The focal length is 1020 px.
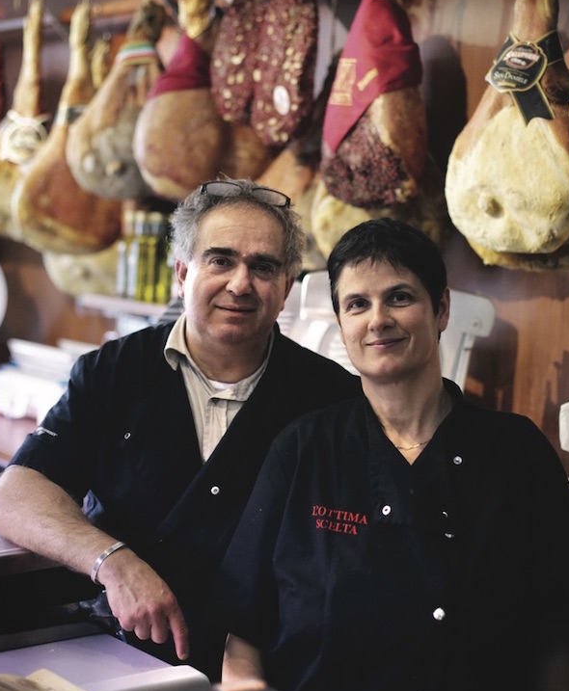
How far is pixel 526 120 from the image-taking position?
7.13ft

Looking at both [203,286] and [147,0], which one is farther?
[147,0]

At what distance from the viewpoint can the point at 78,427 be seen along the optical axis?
188cm

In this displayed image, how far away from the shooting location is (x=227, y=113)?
2916mm

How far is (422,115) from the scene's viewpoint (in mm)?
2512

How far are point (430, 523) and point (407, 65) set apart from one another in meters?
1.43

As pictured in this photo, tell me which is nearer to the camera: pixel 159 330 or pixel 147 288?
pixel 159 330

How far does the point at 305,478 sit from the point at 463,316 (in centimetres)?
115

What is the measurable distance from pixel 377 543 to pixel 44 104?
2953 millimetres

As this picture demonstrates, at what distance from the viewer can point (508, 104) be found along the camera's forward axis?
2.21m

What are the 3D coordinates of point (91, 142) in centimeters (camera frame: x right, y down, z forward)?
(-62, -65, 329)

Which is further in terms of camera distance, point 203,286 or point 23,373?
point 23,373

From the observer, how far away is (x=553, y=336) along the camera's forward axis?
2.60 m

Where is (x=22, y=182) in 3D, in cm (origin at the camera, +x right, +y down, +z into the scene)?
(-92, -57, 359)

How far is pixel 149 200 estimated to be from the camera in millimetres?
3565

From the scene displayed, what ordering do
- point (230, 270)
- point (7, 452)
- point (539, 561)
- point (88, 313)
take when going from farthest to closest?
1. point (88, 313)
2. point (7, 452)
3. point (230, 270)
4. point (539, 561)

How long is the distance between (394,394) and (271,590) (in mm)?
341

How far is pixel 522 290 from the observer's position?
2.65 m

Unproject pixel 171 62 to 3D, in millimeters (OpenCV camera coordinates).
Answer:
(-338, -846, 3060)

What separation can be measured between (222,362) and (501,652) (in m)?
0.75

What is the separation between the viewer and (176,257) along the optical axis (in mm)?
1957

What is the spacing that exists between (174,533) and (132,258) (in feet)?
6.37

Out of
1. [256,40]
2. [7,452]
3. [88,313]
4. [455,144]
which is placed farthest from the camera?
[88,313]
